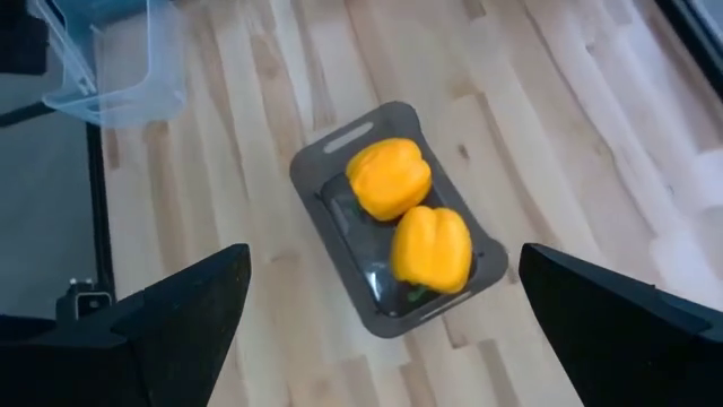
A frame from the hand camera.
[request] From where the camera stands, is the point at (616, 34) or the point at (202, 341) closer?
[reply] The point at (202, 341), it seems.
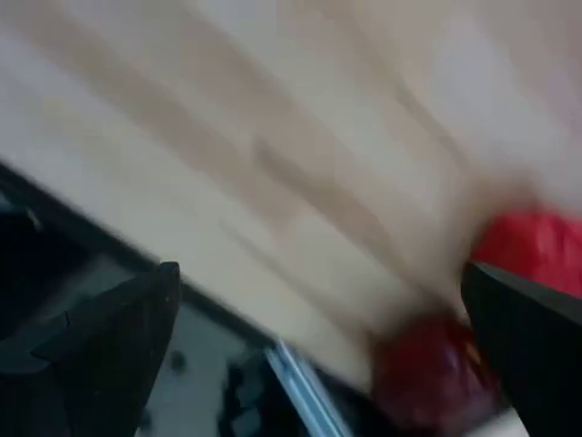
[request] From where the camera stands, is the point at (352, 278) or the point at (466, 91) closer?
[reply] The point at (466, 91), it seems.
